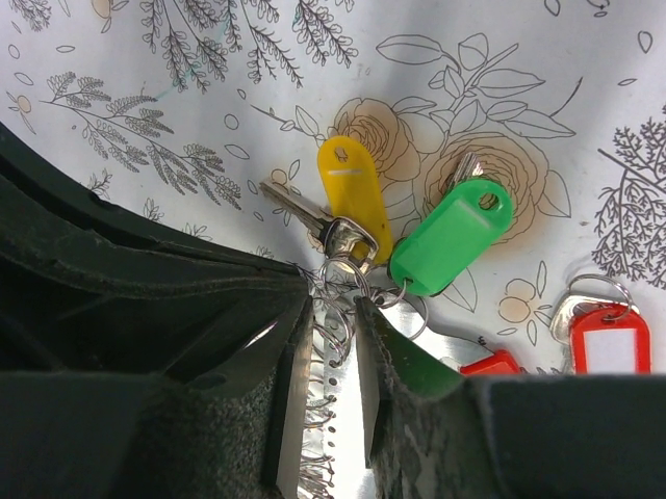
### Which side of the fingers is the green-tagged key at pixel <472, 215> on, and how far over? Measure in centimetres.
Right: 4.4 centimetres.

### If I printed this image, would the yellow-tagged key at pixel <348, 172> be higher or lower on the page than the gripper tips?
Higher.

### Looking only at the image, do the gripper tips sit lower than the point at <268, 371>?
No.

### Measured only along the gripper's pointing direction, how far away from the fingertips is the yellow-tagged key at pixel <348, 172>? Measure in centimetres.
2.7 centimetres.

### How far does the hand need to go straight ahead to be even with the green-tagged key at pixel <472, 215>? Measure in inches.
0.5 inches.

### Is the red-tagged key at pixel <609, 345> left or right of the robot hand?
Right.

